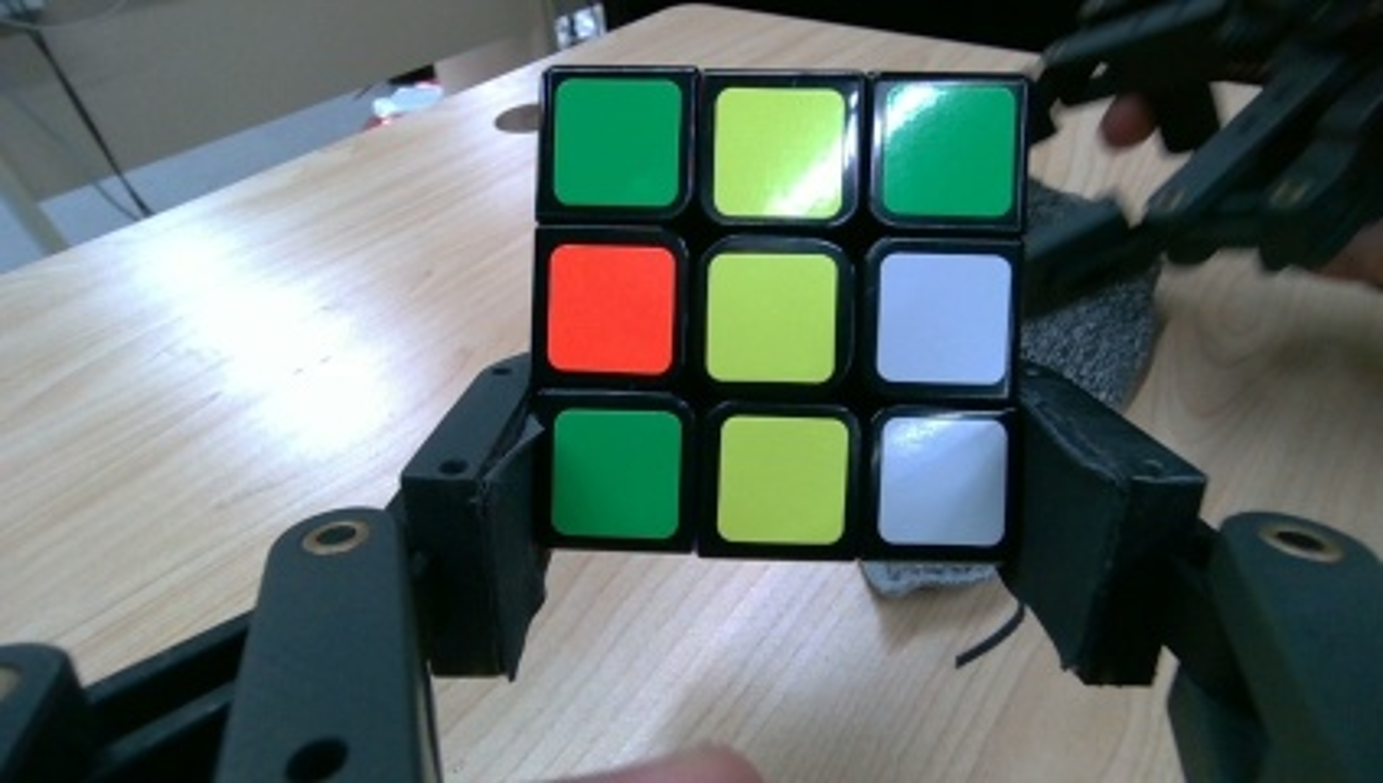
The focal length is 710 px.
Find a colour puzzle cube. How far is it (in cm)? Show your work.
Location: (781, 239)
Opposite edges: (774, 557), (782, 74)
Span in the image = √((782 − 774)² + (557 − 74)²) = 483 px
True span ≈ 5.8 cm
Depth = focal length × true span / span in the image = 710 × 5.8 / 483 = 8.5 cm
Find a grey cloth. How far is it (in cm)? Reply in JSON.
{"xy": [1091, 337], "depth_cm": 24.5}
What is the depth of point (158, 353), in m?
0.287
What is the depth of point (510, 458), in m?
0.078
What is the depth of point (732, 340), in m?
0.086
